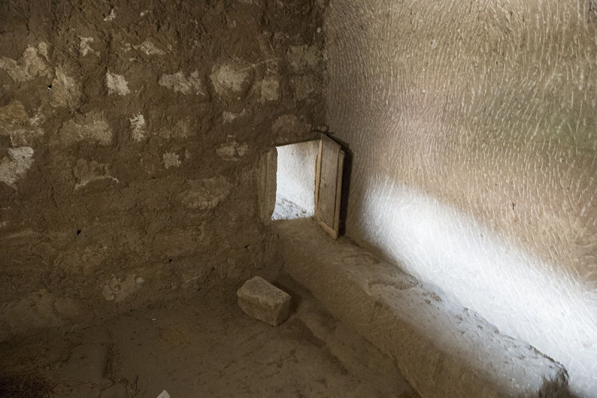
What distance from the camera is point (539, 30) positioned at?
6.44 feet

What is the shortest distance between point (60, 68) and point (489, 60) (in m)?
2.32

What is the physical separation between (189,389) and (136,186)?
1325mm

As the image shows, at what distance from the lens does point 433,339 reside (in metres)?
2.46

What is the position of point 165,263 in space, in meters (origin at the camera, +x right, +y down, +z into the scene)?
(-0.98, 0.48, 3.17)

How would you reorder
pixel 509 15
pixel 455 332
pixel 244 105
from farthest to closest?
1. pixel 244 105
2. pixel 455 332
3. pixel 509 15

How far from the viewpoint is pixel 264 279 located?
133 inches

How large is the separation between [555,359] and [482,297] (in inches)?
18.5

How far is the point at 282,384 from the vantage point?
2625 millimetres

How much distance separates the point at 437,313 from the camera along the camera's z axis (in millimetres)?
2633

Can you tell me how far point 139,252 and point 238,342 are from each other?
3.07ft

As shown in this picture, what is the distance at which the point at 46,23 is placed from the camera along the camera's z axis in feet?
7.55

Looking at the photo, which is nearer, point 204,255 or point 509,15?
point 509,15

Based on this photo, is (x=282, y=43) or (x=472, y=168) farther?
(x=282, y=43)

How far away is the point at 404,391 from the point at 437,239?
940 millimetres

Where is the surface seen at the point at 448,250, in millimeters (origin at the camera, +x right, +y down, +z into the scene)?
(939, 321, 2680)

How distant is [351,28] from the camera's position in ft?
9.77

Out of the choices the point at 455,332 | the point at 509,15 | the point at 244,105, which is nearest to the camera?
the point at 509,15

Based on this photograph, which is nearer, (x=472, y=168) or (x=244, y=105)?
(x=472, y=168)

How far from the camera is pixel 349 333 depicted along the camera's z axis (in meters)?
2.97

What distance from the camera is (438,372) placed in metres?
2.38

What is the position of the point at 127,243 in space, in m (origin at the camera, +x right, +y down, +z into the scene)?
(-1.18, 0.31, 2.96)

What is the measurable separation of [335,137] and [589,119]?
1.81 m
